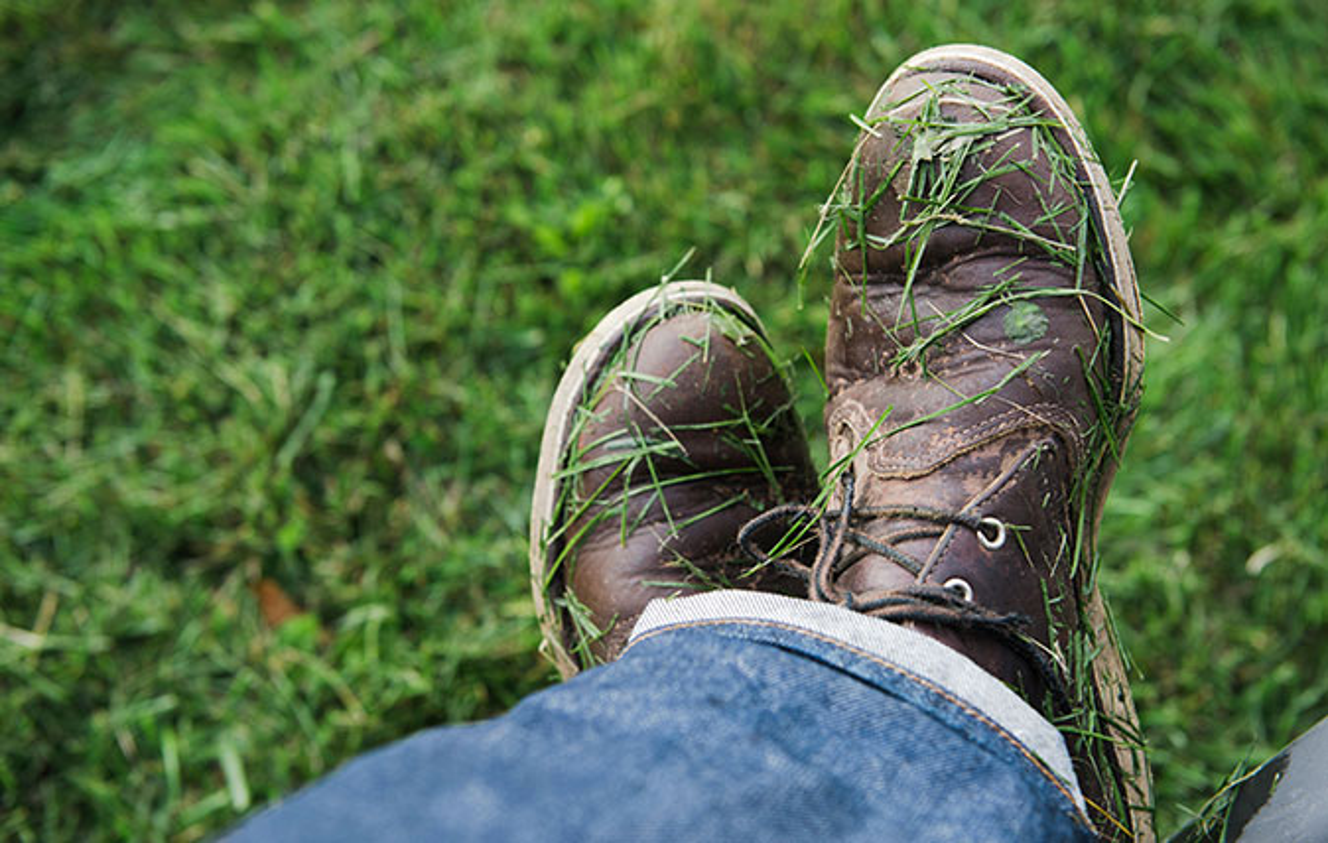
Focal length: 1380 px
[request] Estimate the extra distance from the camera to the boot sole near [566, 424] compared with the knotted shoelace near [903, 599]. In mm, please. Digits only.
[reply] 102
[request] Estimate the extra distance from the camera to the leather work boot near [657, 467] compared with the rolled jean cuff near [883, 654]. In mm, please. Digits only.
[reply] 139
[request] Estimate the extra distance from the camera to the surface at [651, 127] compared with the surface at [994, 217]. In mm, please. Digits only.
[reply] 171
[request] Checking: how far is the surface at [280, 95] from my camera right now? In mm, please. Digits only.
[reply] 702
